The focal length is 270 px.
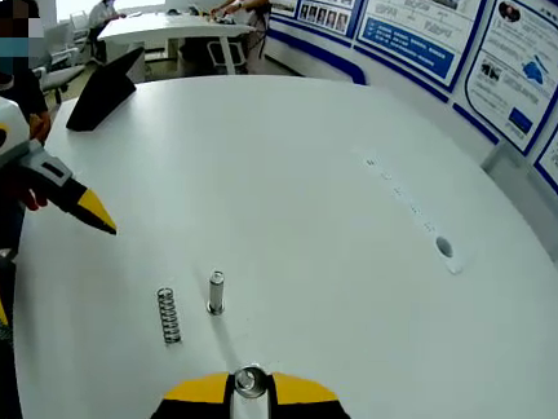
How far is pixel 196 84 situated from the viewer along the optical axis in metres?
0.641

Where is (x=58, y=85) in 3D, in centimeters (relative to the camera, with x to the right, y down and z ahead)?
(-156.9, -100.0, 137.7)

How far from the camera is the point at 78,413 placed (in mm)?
137

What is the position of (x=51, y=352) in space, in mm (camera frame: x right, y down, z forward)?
(-217, 130, 165)

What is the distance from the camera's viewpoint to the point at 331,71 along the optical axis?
2757mm

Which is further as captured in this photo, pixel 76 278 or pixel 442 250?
pixel 442 250

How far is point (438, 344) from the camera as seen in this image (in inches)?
10.58

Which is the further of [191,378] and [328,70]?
[328,70]

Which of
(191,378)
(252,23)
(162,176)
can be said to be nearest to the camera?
(191,378)

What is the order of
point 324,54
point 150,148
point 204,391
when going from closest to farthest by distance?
point 204,391
point 150,148
point 324,54

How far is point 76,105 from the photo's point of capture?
0.376m

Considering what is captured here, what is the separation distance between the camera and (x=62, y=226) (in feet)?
0.875

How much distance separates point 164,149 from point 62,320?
0.305 m

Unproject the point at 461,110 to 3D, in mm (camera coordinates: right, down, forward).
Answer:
(1411, -802, 1659)

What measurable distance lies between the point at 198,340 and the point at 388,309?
0.217 meters

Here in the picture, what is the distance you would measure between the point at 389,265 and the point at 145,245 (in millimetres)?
308

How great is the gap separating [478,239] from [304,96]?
55.6 centimetres

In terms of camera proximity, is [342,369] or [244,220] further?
[244,220]

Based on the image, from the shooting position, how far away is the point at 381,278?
0.322 metres

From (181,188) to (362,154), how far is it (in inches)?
14.32

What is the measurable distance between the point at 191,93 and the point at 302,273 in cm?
51.3

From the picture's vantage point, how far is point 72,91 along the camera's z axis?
214.7cm

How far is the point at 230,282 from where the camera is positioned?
273mm
